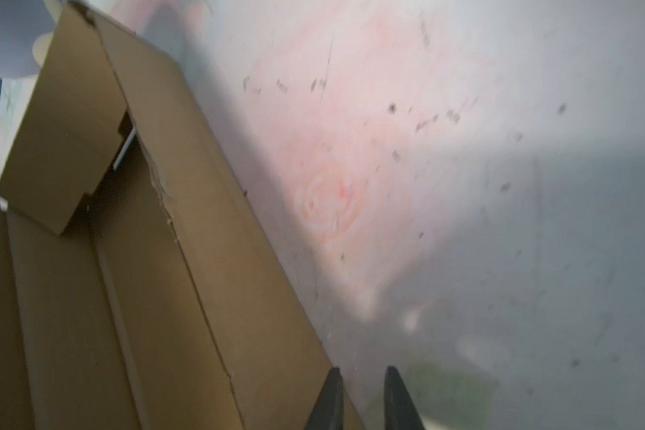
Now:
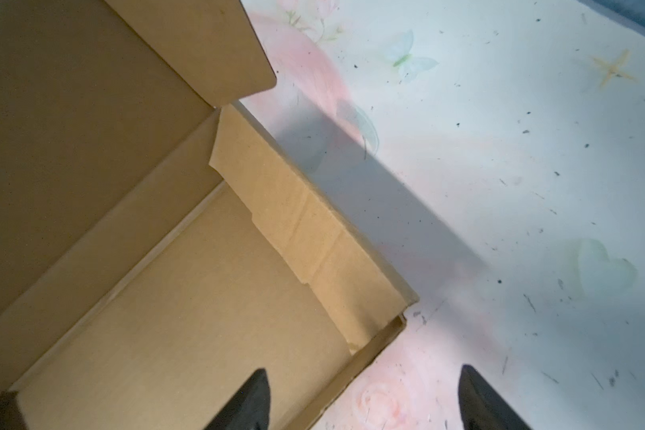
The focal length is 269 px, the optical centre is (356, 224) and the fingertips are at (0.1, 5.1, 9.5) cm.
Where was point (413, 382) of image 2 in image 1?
[342, 147]
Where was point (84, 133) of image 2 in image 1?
out of view
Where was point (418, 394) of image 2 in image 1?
[353, 154]
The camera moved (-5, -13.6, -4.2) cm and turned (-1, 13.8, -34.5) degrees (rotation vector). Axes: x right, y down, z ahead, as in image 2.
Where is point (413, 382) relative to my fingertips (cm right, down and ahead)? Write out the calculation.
Same point in image 1: (342, 147)
Lens distortion: small
With the camera's turn undone = (342, 147) rotated by (1, -13.8, 34.5) degrees = (329, 127)
Disparity in y = 127 - 382 = -255 px
Pixels from centre = 127 - 224 = -97 px
Depth = (focal length * move down - pixels from centre * move ahead) / disparity = (269 * (-13.6) - (-97) * (-4.2)) / (-255) = (-3658.4 - 407.4) / (-255) = -4065.8 / (-255) = 15.9 cm
Right of the camera: about 3.4 cm
Down from the camera: about 8.6 cm
Offset = (right, down, depth) - fingertips = (3.4, 8.6, 15.9) - (0.1, 5.1, 9.5) = (3.3, 3.5, 6.4) cm
If I closed now, would that point be between the fingertips? no
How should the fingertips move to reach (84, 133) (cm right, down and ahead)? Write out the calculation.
Same point in image 1: out of view, so can't triangulate
Estimated depth: about 13.1 cm
Right of the camera: about -13.3 cm
Down from the camera: about -4.2 cm
Offset = (right, down, depth) - fingertips = (-13.3, -4.2, 13.1) - (0.1, 5.1, 9.5) = (-13.4, -9.3, 3.6) cm
If I closed now, would that point be between the fingertips? no
